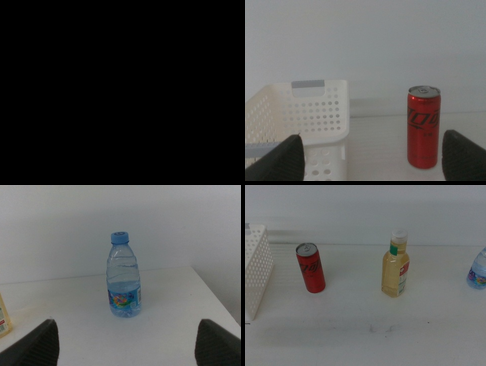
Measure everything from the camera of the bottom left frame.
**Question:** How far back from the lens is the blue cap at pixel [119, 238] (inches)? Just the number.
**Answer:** 15.4

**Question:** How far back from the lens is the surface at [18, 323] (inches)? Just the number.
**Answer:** 18.5

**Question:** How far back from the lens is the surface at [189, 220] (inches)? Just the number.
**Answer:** 23.5

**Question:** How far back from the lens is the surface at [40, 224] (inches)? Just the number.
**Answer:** 23.5

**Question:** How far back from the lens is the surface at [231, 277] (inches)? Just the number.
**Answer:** 26.5

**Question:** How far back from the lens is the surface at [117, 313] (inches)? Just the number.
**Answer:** 17.6

